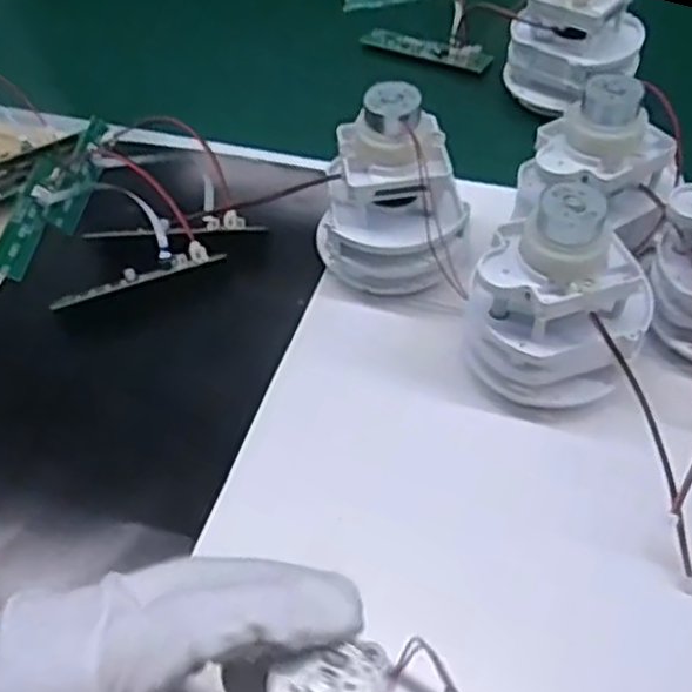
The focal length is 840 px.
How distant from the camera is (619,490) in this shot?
1.185ft

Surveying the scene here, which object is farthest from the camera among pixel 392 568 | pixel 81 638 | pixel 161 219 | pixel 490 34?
pixel 490 34

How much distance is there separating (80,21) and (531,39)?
913 millimetres

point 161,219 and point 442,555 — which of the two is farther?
point 161,219

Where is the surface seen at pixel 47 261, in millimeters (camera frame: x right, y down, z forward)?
(-151, -43, 426)

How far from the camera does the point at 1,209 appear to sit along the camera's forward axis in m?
0.43

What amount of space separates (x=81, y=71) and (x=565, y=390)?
1126mm

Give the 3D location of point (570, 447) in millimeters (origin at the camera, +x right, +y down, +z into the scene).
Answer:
(99, 45, 370)

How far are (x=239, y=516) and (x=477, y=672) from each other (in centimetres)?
12.2

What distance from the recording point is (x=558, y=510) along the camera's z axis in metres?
0.37

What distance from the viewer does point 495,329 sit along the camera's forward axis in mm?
327

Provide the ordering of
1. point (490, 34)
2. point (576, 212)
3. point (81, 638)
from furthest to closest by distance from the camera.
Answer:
1. point (490, 34)
2. point (576, 212)
3. point (81, 638)

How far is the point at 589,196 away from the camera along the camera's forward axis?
299mm

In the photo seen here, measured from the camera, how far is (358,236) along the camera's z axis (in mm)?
370

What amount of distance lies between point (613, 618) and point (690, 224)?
16.4 centimetres

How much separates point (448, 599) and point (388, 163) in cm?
19.0

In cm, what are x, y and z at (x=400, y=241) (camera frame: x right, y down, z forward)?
(2.3, -4.5, 36.5)

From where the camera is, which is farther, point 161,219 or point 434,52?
point 434,52

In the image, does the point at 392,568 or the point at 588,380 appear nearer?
the point at 588,380

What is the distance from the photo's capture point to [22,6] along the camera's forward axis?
1.22 meters

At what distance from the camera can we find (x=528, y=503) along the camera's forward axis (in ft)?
1.21

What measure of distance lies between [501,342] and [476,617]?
125 mm

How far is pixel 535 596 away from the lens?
361mm
